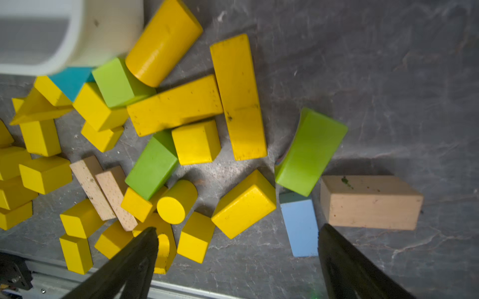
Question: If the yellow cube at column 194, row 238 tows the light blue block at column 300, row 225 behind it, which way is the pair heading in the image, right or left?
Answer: Left

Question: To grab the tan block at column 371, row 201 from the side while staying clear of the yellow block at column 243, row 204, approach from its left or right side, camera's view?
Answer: Right

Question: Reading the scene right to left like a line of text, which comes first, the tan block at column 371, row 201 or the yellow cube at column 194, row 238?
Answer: The tan block

